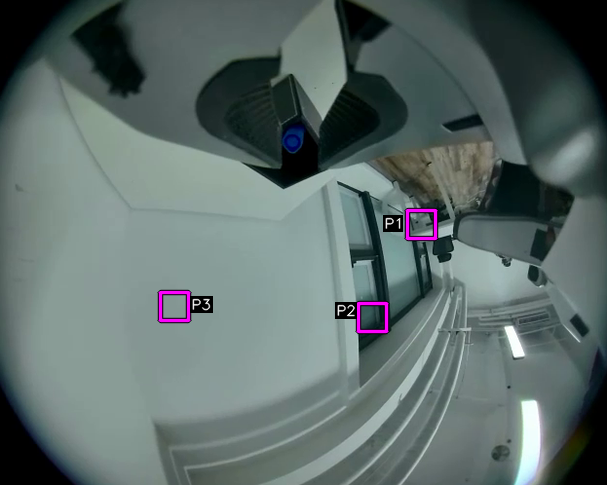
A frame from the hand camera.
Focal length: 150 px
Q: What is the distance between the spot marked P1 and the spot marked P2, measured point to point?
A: Around 152.9 cm.
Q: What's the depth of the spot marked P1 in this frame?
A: Roughly 182.6 cm.
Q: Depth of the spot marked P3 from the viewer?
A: Its depth is about 36.5 cm.
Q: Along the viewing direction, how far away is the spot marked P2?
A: The spot marked P2 sits about 136.6 cm away.
